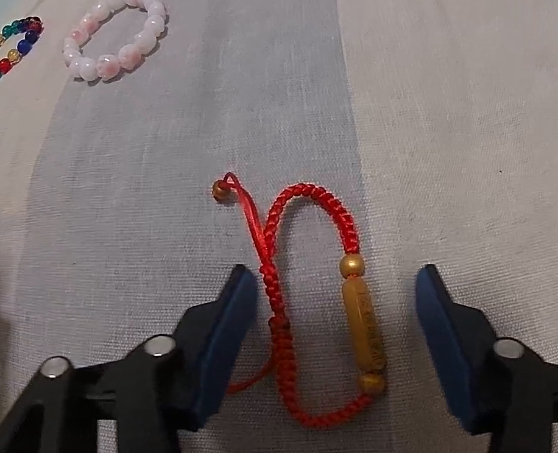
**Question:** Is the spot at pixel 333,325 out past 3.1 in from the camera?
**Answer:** Yes.

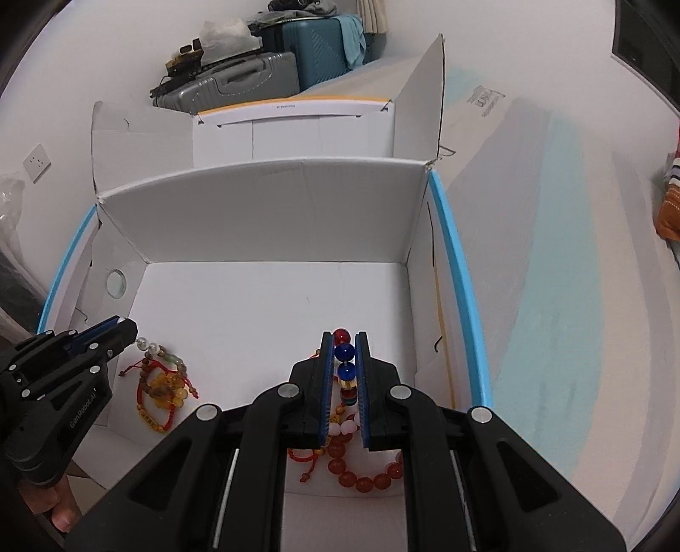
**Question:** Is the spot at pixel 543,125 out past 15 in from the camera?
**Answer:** Yes.

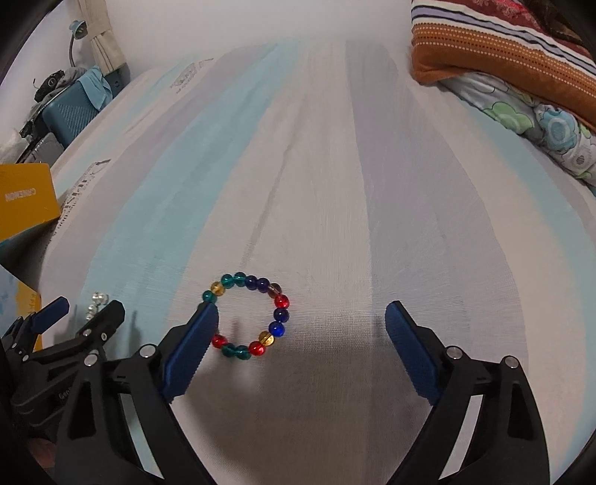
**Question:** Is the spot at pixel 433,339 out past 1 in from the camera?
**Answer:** Yes.

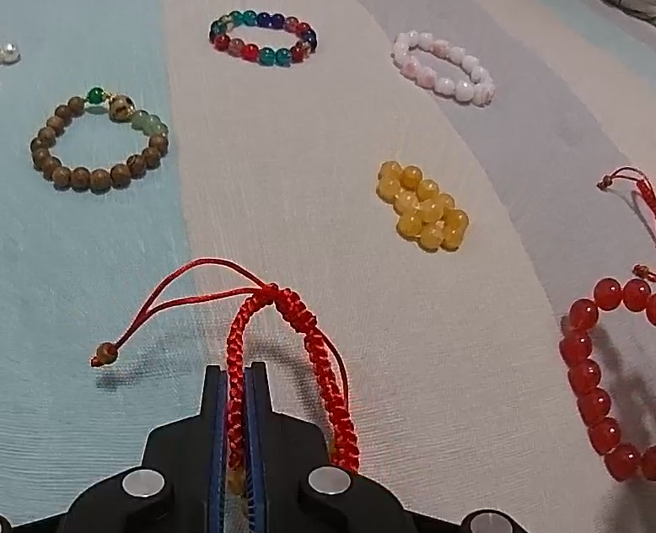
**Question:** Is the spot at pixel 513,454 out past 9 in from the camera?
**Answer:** No.

